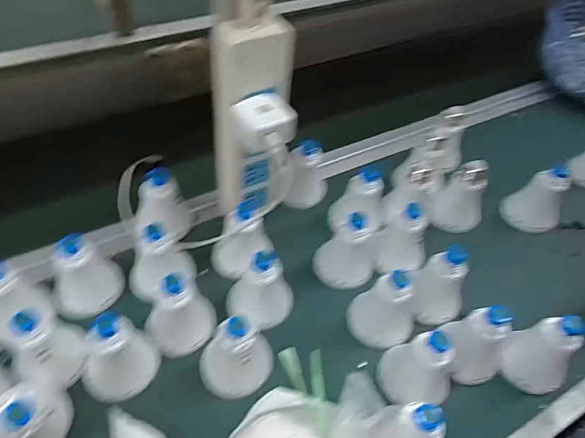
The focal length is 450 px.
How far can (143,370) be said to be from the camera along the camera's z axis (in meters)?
0.42

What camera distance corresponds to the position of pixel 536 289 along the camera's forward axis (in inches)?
26.57

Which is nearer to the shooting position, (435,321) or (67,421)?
(67,421)

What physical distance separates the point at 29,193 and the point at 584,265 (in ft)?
2.75

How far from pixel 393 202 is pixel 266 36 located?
28.4cm

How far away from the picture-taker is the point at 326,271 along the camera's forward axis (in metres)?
0.51

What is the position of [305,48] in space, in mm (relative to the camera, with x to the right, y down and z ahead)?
(29, -388, 1014)

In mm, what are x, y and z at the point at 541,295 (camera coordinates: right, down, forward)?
(365, 113, 668)

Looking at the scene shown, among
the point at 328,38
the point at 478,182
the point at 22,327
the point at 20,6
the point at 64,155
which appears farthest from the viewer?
the point at 20,6

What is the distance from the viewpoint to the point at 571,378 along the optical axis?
46.2 centimetres

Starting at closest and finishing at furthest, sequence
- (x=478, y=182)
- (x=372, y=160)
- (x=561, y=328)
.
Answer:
(x=561, y=328) < (x=478, y=182) < (x=372, y=160)

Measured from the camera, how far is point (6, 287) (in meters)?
0.41

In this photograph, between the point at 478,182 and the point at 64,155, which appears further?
the point at 64,155

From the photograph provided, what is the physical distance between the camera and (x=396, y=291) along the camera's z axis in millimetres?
435

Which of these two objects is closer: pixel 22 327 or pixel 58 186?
pixel 22 327

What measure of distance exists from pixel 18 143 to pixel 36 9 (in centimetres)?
71.1

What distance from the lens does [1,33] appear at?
45.13 inches

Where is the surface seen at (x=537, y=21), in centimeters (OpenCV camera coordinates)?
(45.4, -36.8, 84.5)

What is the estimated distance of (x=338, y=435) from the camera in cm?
36.6

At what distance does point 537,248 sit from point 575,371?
24.4 cm

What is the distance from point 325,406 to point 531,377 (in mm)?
214

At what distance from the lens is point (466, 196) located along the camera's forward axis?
1.946 feet

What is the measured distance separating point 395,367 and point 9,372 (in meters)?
0.36
